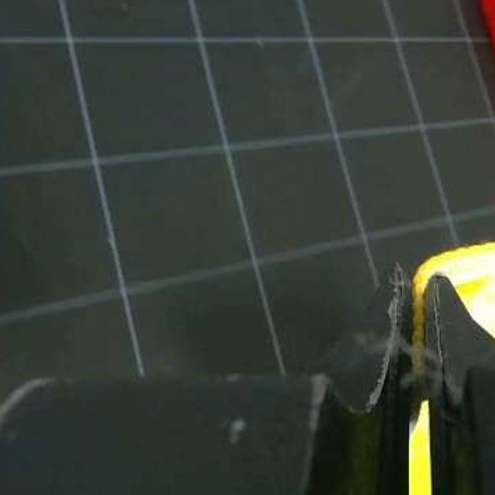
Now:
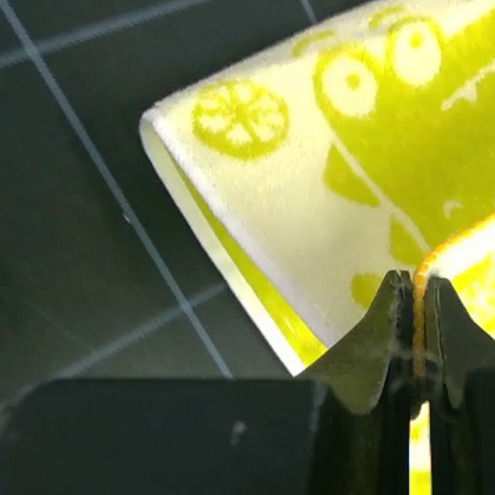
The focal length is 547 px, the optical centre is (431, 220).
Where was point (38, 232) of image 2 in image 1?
[68, 234]
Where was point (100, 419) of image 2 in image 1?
on the gripper
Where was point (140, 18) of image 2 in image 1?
[148, 155]
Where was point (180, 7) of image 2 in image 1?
[168, 154]
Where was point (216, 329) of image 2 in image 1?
[135, 305]
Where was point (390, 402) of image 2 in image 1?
on the gripper
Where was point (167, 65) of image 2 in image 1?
[153, 176]
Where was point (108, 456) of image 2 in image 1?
on the gripper
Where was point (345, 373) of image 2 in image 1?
on the gripper
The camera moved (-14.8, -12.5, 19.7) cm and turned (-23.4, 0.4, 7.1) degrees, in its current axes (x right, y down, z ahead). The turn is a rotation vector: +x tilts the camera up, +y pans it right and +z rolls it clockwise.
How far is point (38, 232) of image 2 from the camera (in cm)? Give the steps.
Match in image 1: (68, 234)
Lens distortion: too large to triangulate
Depth by eye ≈ 19.5 cm
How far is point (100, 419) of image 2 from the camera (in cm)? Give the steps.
Match in image 1: it moves with the camera, so can't triangulate
Depth by eye ≈ 3.2 cm
